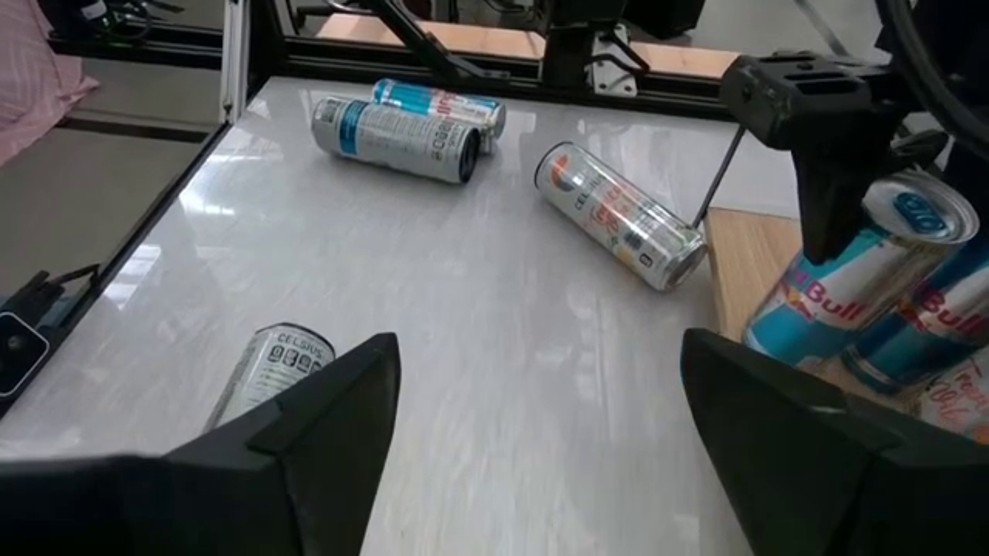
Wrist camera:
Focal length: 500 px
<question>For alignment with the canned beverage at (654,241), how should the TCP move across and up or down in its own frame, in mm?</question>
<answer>right by 115, down by 58</answer>
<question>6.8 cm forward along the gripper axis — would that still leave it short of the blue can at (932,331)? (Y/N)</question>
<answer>Y</answer>
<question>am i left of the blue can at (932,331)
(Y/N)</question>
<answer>Y</answer>
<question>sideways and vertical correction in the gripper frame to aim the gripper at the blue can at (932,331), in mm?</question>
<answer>right by 231, down by 69</answer>
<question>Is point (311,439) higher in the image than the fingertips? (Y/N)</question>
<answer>N</answer>
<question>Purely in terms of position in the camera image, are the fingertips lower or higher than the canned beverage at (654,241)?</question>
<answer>lower</answer>
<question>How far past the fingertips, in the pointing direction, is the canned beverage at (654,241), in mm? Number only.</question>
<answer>279</answer>
